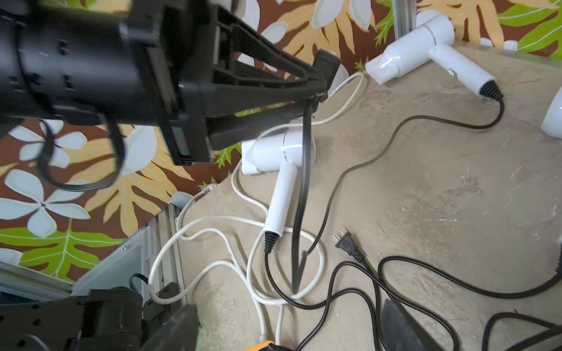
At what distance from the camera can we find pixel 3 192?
446 mm

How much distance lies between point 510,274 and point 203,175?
579 millimetres

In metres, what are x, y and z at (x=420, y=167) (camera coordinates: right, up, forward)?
(0.220, 0.012, 0.380)

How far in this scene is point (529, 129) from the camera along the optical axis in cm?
34.1

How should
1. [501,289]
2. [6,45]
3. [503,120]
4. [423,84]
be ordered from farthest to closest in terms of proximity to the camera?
1. [423,84]
2. [503,120]
3. [501,289]
4. [6,45]

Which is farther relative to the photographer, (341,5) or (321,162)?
(341,5)

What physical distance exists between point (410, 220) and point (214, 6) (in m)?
0.333

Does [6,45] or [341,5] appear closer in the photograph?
[6,45]

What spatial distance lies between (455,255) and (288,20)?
0.495 meters

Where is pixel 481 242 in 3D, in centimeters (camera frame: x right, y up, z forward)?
(24.3, -7.6, 28.9)

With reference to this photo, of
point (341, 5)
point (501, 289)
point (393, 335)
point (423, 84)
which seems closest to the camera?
point (393, 335)

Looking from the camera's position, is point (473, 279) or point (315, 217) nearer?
point (473, 279)

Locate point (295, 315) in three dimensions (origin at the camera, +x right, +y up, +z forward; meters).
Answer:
(0.020, -0.180, 0.335)

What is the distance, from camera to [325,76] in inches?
6.74

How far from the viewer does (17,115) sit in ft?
0.433

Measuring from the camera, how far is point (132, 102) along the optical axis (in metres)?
0.131

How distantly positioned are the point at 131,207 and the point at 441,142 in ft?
2.107

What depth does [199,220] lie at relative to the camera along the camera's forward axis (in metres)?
0.520

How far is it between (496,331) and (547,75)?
1.268ft

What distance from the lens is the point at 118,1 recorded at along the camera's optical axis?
0.387 meters

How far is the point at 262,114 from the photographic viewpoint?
0.157m

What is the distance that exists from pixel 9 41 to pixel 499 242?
17.18 inches

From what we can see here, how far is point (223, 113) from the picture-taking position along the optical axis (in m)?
0.136
